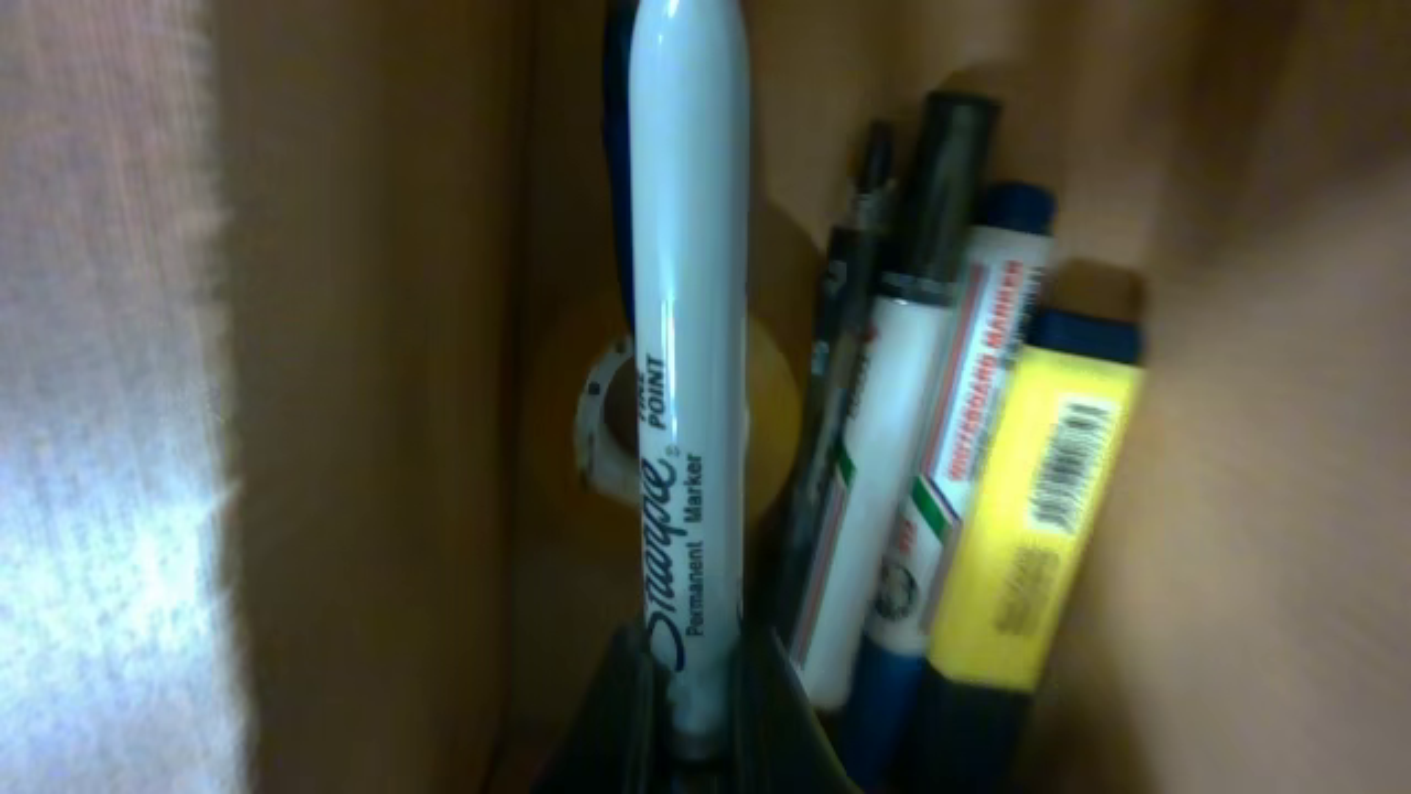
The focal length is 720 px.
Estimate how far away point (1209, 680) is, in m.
0.122
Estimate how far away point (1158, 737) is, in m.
0.132
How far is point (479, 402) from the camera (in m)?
0.127
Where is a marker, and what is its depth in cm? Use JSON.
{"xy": [913, 307], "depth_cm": 13.8}
